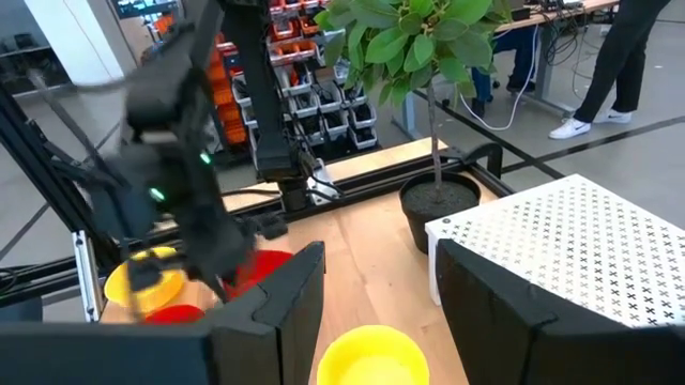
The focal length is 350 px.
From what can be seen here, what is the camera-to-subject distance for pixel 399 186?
717 mm

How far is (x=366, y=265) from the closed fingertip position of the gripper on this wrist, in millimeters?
463

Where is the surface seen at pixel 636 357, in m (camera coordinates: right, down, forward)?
(0.035, 0.019, 0.041)

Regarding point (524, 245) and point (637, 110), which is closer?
point (524, 245)

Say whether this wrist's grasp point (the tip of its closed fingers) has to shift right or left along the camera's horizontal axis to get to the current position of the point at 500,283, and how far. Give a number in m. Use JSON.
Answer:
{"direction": "right", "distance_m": 0.023}

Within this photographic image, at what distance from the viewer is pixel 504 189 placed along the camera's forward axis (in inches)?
24.91

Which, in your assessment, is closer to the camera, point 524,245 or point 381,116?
point 524,245

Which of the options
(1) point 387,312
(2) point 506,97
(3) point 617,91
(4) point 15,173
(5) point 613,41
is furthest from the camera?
(4) point 15,173

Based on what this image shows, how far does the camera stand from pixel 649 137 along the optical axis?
2.186 meters

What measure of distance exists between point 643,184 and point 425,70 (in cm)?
210.5

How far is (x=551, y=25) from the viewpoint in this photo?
2459 mm

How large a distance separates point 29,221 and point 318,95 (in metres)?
2.367

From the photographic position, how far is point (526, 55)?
2.706 metres

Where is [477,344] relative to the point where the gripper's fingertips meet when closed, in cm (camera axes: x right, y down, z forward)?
(2.0, 1.6, -3.0)

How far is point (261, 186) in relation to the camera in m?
0.829

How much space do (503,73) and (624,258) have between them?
341.1cm

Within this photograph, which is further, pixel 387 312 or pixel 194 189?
pixel 387 312

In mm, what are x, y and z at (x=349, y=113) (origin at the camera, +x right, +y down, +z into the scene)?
(32, -546, 2332)

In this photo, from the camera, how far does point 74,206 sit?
0.561 m

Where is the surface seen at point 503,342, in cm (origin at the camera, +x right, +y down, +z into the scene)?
(3.2, 2.9, 6.9)

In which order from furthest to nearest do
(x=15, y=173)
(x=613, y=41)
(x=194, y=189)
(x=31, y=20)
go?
1. (x=31, y=20)
2. (x=15, y=173)
3. (x=613, y=41)
4. (x=194, y=189)

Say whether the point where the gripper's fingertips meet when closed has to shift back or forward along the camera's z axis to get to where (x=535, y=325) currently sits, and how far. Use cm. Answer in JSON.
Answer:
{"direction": "back", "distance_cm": 5.0}

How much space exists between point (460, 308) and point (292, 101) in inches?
89.10

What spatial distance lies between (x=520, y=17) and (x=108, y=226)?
269.7 cm

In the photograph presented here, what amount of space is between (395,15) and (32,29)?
6047mm

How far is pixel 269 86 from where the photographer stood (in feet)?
1.819

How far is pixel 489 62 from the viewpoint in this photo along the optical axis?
0.318 m
